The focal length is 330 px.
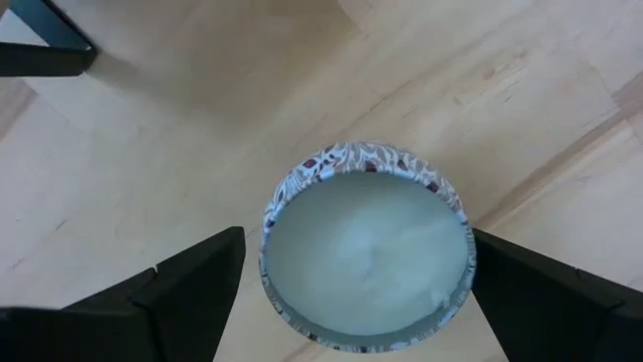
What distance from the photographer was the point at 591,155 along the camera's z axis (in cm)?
10.8

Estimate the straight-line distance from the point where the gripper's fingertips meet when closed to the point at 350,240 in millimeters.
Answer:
21

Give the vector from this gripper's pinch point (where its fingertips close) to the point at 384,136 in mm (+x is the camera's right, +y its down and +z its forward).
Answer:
(10, -35, 0)

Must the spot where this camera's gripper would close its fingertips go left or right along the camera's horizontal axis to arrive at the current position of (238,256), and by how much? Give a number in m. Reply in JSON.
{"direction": "left", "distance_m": 0.037}

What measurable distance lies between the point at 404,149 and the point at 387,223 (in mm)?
34

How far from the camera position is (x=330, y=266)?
9.1cm

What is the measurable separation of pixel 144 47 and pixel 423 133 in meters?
0.095

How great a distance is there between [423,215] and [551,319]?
0.114ft

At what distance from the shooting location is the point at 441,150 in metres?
0.110

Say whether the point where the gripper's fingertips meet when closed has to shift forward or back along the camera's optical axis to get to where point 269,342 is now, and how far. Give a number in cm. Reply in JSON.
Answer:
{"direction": "forward", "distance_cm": 3.2}

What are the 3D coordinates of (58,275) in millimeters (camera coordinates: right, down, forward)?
(-112, 38, 136)

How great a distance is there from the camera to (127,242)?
0.422 ft

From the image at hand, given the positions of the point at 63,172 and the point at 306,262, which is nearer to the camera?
the point at 306,262

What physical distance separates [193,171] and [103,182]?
0.035 meters

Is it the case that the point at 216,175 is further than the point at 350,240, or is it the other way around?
the point at 216,175

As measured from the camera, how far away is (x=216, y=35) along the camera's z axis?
10.2cm

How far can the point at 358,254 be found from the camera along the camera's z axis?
0.090 m

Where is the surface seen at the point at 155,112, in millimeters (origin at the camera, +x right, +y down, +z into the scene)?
(-58, -25, 111)

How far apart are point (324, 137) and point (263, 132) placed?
2.1 centimetres

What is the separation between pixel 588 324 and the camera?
61 mm

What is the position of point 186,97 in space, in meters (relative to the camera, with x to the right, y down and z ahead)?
(-0.046, -0.029, 0.109)

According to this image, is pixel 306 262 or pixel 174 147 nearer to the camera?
pixel 306 262

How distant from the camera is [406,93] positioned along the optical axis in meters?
0.105

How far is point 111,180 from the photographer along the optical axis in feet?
0.394

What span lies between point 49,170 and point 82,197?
1.5cm
